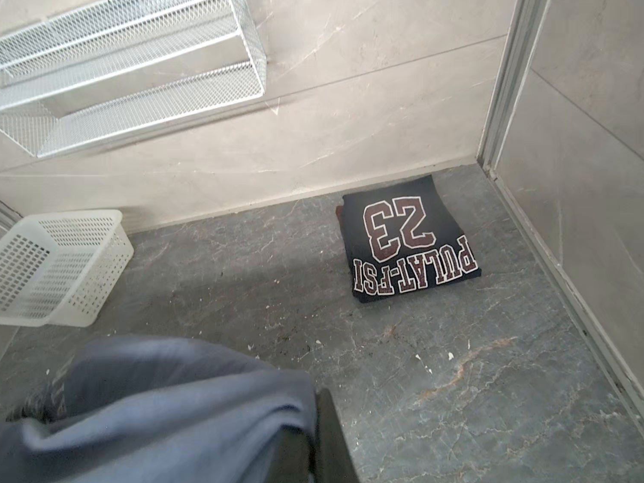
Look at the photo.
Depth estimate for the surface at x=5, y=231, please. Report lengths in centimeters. 72.8 cm
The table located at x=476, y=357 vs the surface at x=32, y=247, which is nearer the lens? the table located at x=476, y=357
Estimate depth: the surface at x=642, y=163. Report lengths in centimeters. 36.5 cm
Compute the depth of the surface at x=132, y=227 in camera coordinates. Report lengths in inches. 30.2 in
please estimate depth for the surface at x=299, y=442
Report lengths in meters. 0.069 m
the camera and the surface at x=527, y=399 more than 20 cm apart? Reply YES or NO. YES
